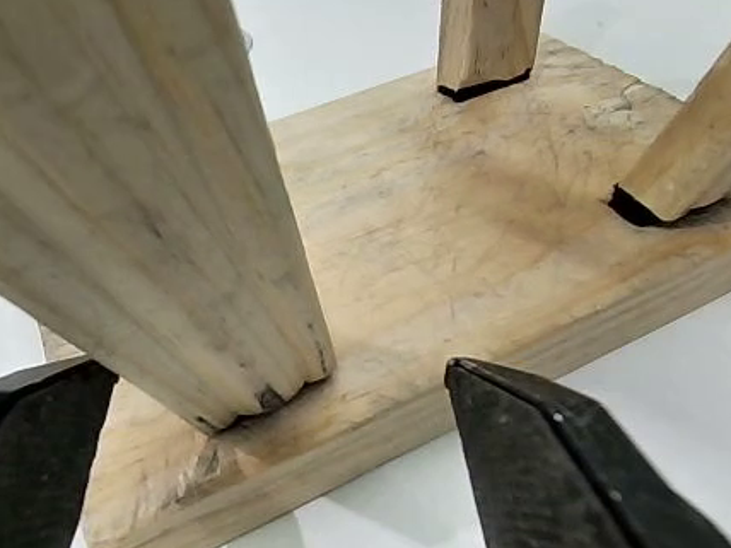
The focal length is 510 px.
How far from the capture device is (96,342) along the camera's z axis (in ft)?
0.252

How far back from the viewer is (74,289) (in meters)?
0.067

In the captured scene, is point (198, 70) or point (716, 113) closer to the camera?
point (198, 70)

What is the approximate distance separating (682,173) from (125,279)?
6.06 inches

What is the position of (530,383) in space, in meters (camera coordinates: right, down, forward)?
(0.025, 0.017, 0.081)

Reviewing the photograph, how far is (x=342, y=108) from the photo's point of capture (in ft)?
0.719

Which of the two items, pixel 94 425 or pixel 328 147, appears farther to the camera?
pixel 328 147

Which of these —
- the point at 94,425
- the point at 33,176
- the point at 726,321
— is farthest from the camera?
the point at 726,321

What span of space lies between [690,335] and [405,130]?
119mm

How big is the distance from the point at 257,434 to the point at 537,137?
15.5cm

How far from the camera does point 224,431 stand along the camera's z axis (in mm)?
119

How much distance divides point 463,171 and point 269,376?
0.114 metres

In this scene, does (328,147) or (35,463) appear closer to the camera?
(35,463)

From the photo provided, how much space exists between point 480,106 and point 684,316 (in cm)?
10.9

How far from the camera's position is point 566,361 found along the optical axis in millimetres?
158

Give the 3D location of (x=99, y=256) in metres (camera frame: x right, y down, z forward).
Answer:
(-0.035, -0.002, 0.066)

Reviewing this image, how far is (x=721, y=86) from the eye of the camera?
0.153 metres

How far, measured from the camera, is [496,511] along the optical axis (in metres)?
0.080

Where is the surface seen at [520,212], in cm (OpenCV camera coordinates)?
(4.8, -1.9, 17.8)

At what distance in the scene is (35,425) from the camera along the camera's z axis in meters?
0.063

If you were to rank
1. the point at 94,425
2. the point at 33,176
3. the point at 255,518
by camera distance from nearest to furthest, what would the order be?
the point at 33,176 → the point at 94,425 → the point at 255,518

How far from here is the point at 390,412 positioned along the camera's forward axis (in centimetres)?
12.6

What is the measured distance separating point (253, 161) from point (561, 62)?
0.723 feet
